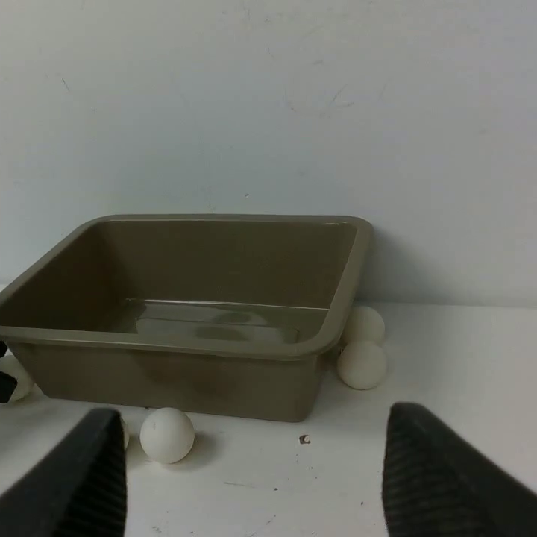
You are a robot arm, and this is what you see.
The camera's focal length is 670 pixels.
9 centimetres wide hole, the white table tennis ball at (168,435) pass or not
Format: JSON

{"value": true}

Can you tell how far the white table tennis ball at (168,435) is from the camera? Give it in centimeters. Format: JSON

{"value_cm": 49.9}

